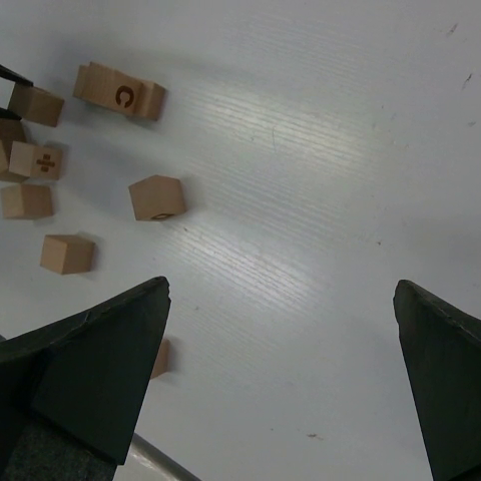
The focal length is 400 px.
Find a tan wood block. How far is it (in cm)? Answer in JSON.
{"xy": [31, 160], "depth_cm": 35.9}
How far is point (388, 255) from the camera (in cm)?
27.9
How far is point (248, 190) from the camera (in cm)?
31.6
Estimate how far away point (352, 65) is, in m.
0.285
